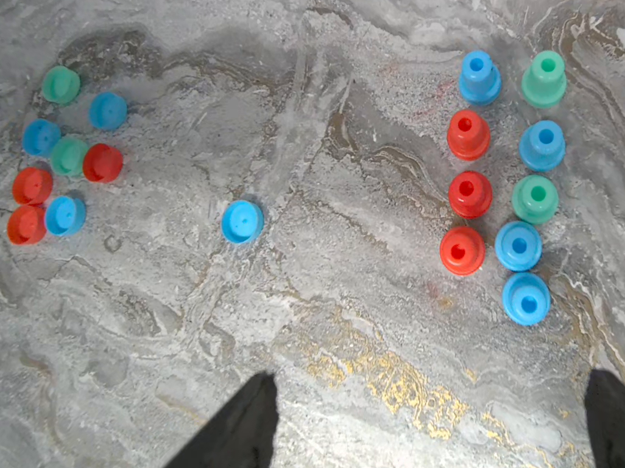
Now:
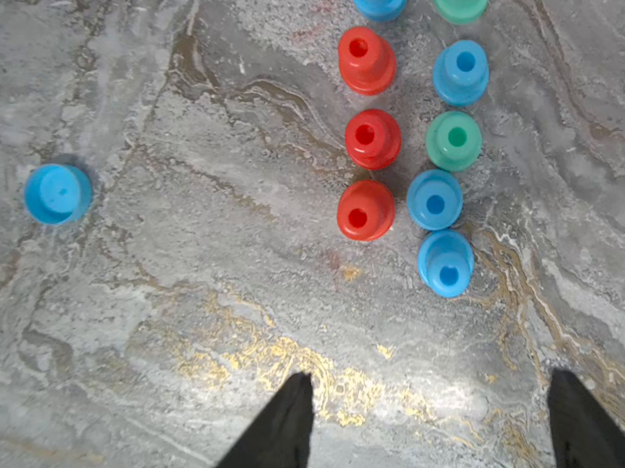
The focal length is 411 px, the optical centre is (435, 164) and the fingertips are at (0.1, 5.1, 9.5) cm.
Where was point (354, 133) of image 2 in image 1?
[458, 187]
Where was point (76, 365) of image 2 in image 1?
[236, 354]
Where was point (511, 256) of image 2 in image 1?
[583, 302]
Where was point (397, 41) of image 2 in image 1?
[491, 120]
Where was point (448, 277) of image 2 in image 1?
[528, 307]
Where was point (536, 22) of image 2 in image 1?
[606, 107]
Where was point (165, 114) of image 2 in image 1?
[318, 168]
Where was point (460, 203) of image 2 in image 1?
[539, 251]
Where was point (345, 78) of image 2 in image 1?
[451, 147]
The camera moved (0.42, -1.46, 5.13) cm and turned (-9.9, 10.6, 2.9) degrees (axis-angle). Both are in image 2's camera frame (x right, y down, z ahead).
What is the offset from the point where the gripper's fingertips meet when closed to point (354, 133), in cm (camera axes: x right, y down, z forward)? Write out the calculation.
Same point in image 1: (458, 187)
Lens distortion: small
Corrected for the turn = (458, 187) rotated by (9.9, -10.6, -2.9) degrees = (381, 116)
Disparity in x = 381 - 354 = 27 px
Pixels from centre = 381 - 435 = -54 px
Depth = (focal length × move right - pixels from centre × move ahead) / disparity = (411 × 0.42 - (-54) × 5.13) / 27 = (172.62 - (-277.02)) / 27 = 449.64 / 27 = 16.7 cm
Right of the camera = (x - centre x) × depth / focal length = (354 - 435) × 16.7 / 411 = -3.3 cm
Down from the camera = (y - centre y) × depth / focal length = (133 - 164) × 16.7 / 411 = -1.3 cm
From the fingertips = (right, down, depth) - fingertips = (-3.3, -1.3, 16.7) - (0.1, 5.1, 9.5) = (-3.4, -6.4, 7.2) cm
Would the fingertips close on that exact spot? no
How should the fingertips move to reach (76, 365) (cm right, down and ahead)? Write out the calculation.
Same point in image 1: (236, 354)
Lens distortion: small
Corrected for the turn = (236, 354) rotated by (9.9, -10.6, -2.9) degrees = (159, 301)
Disparity in x = 159 - 76 = 83 px
Pixels from centre = 159 - 435 = -276 px
Depth = (focal length × move right - pixels from centre × move ahead) / disparity = (411 × 0.42 - (-276) × 5.13) / 83 = (172.62 - (-1415.88)) / 83 = 1588.5 / 83 = 19.1 cm
Right of the camera ≈ -16.7 cm
Down from the camera ≈ 8.8 cm
From the fingertips = (right, down, depth) - fingertips = (-16.7, 8.8, 19.1) - (0.1, 5.1, 9.5) = (-16.8, 3.7, 9.6) cm
Would the fingertips close on that exact spot? no
